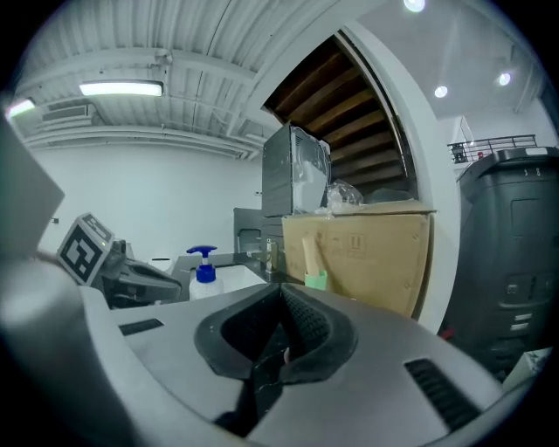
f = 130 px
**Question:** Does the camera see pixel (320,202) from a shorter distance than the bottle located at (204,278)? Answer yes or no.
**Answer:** no

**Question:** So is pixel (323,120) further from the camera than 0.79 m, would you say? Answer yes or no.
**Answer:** yes

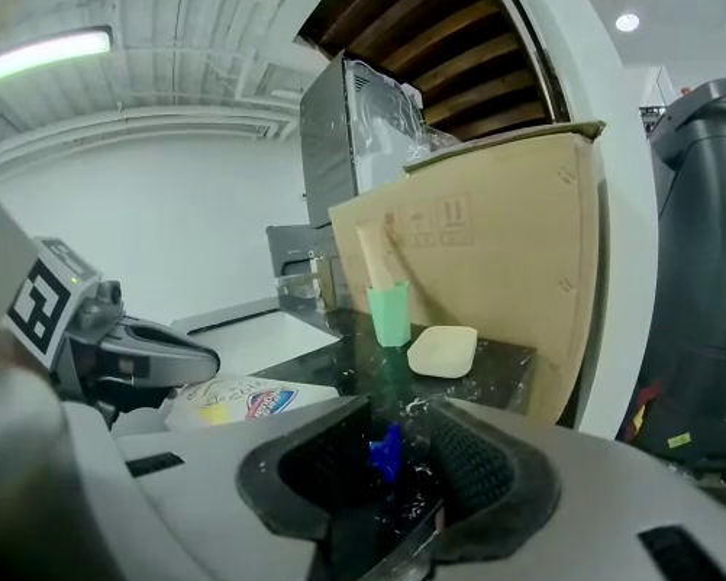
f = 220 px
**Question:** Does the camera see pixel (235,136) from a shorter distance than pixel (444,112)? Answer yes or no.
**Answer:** no

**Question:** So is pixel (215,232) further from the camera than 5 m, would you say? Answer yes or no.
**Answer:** no

